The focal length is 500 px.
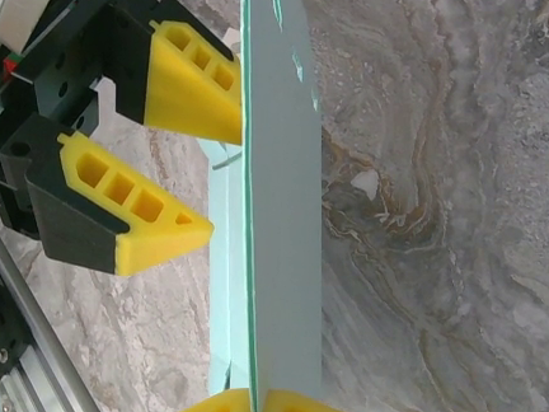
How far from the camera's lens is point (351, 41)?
384 millimetres

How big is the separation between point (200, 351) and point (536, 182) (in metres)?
0.262

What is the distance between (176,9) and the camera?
0.213 m

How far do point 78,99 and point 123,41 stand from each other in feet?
0.106

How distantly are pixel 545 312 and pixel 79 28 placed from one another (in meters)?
0.275

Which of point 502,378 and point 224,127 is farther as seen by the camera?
point 502,378

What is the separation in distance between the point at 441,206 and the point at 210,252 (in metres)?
0.168

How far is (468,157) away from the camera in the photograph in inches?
12.66

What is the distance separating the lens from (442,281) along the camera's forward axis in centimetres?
31.1

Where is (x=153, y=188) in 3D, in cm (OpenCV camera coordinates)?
(-4.4, -0.6, 17.8)

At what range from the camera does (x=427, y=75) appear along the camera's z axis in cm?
34.8

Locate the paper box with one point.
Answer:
[282, 238]

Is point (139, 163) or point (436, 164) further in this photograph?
point (139, 163)

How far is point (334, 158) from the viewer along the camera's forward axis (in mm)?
367

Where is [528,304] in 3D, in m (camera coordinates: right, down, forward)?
(0.144, 0.056, 0.286)

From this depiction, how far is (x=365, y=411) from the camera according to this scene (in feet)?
1.026

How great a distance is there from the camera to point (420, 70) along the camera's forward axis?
13.84 inches

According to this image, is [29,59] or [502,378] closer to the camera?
[29,59]
